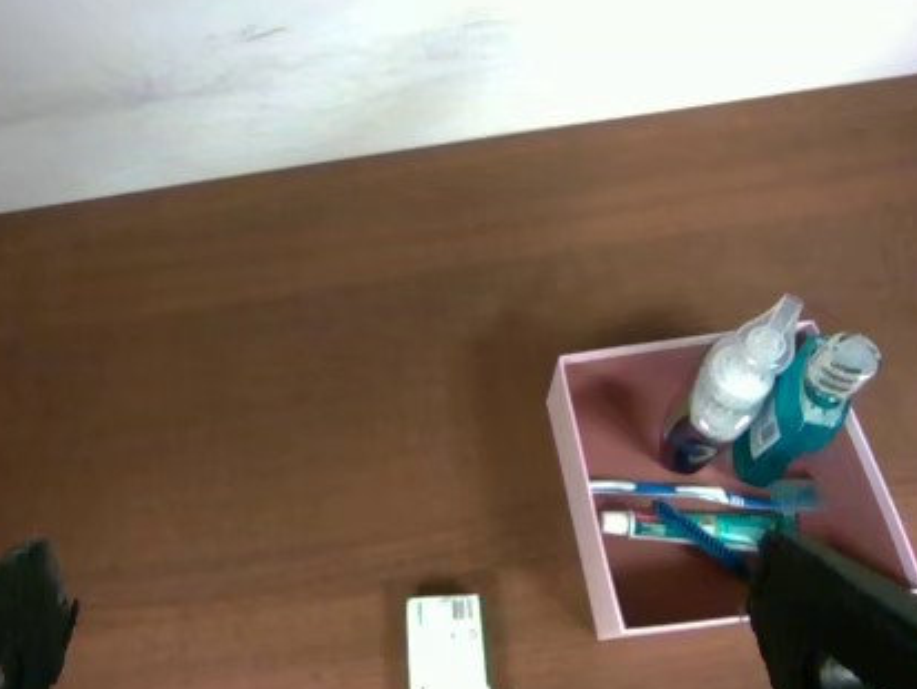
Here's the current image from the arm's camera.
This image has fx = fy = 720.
The teal bottle is approximately 4.5 cm in width.
The segment joining the teal bottle seen at (802, 416) and the toothbrush seen at (669, 514) has a length of 14.1 cm.
Out of the toothbrush seen at (669, 514) and the teal bottle, the one further from the camera is the toothbrush.
